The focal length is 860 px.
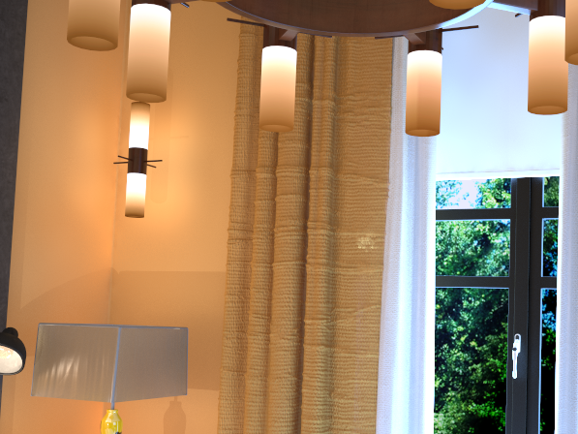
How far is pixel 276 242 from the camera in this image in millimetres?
3666

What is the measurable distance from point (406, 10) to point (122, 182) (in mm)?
2645

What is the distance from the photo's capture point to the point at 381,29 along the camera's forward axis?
2.01m

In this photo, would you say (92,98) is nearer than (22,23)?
No

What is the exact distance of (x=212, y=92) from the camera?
4185 millimetres

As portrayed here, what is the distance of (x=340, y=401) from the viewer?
3.51m

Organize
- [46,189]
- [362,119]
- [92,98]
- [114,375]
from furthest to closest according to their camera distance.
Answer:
[92,98]
[46,189]
[362,119]
[114,375]

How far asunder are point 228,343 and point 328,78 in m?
1.21

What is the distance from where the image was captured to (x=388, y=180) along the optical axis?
353cm

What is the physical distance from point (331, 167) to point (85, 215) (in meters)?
1.28

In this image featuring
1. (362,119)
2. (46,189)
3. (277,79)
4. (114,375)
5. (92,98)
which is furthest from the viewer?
(92,98)

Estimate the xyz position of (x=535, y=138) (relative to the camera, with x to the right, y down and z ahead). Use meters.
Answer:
(1.06, -0.34, 3.64)

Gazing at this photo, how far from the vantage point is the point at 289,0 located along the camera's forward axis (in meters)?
2.01

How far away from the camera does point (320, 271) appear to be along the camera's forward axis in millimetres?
3558

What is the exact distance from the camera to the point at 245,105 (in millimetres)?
3859

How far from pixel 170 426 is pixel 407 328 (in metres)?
1.30

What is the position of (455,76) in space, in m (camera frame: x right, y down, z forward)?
(0.75, -0.63, 3.85)

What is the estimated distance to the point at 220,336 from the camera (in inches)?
157

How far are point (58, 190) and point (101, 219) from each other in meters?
0.31

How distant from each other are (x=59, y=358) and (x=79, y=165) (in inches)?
40.8

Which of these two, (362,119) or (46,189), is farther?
(46,189)

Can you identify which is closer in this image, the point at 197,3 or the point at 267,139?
the point at 267,139

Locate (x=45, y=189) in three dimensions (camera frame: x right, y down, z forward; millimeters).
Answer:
(-1085, -120, 3954)
